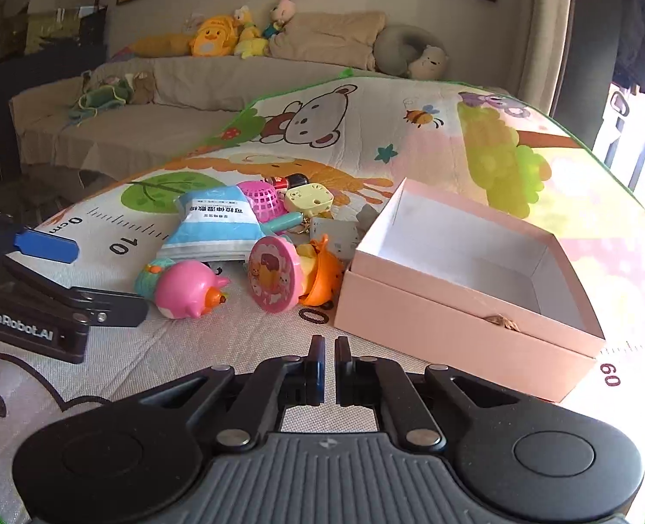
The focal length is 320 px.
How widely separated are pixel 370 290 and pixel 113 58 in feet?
7.84

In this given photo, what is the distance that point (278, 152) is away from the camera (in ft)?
2.24

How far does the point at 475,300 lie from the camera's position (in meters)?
0.19

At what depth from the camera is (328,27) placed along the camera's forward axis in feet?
3.75

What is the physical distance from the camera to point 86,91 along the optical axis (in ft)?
4.78

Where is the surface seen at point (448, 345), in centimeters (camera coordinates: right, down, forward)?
(8.9, 6.0, 21.2)

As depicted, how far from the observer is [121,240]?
0.29 m

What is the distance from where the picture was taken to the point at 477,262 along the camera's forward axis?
0.36 metres

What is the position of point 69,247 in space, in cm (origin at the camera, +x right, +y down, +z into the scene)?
(-18.7, -1.1, 18.4)

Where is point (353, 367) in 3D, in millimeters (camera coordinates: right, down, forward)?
(10, 34, 100)

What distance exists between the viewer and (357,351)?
223 mm

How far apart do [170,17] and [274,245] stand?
85.29 inches

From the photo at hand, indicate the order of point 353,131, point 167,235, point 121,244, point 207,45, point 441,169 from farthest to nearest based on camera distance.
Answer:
point 207,45
point 353,131
point 441,169
point 167,235
point 121,244

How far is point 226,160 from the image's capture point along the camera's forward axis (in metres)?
0.52

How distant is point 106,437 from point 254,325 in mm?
183

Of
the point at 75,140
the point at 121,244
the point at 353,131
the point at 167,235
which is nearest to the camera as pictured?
the point at 121,244

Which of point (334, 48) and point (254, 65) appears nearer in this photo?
point (334, 48)

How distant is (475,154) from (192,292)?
0.51 meters

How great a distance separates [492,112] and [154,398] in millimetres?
674

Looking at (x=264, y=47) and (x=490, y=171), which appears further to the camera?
(x=264, y=47)

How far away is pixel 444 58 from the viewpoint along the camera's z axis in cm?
108.2

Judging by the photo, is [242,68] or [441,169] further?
[242,68]

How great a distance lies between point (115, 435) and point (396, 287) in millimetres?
185
